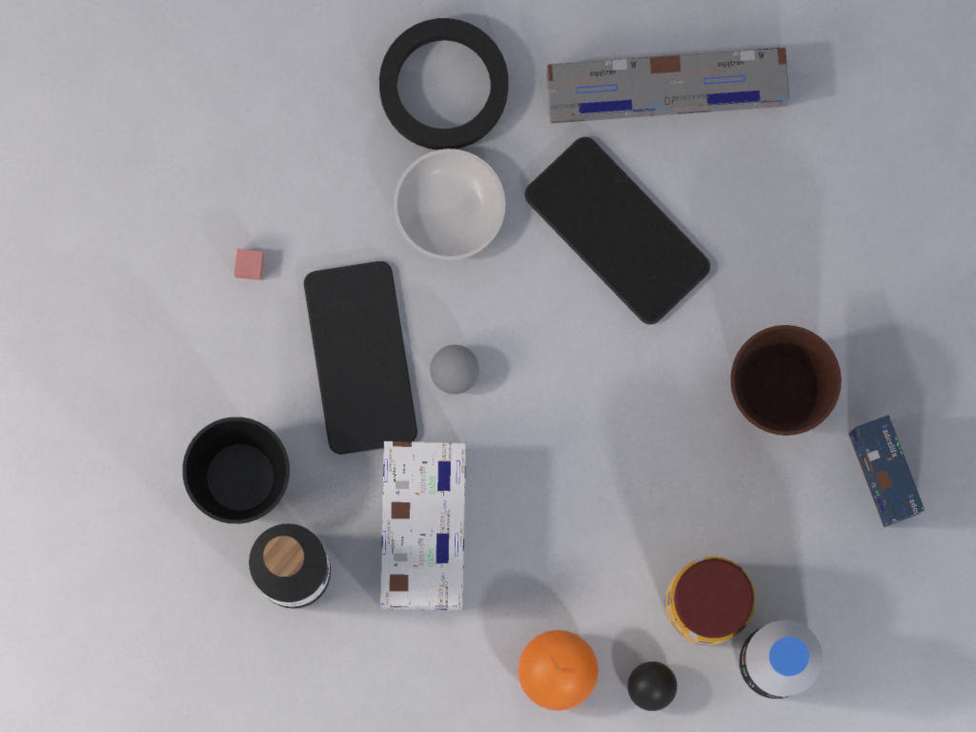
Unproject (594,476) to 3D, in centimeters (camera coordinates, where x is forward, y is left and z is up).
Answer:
(356.0, -8.6, -8.9)

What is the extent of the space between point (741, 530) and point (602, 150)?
32.7 centimetres

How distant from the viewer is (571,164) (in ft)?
11.733

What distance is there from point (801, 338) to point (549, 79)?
0.957 feet

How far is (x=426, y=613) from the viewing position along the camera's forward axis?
3.548 meters

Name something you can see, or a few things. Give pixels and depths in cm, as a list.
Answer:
- ball [455, 369]: 352.7 cm
- box [885, 471]: 349.5 cm

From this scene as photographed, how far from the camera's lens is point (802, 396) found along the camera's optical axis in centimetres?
356.4

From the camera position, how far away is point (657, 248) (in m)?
3.570

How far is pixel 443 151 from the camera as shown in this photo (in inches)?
140.14

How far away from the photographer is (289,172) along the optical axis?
358.1 centimetres

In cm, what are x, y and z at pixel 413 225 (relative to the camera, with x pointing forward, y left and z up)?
(356.9, 6.0, 11.3)

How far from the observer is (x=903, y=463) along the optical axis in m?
3.496

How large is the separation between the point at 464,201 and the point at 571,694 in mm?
410

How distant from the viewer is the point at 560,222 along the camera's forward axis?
11.717 ft

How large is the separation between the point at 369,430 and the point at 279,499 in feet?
0.385
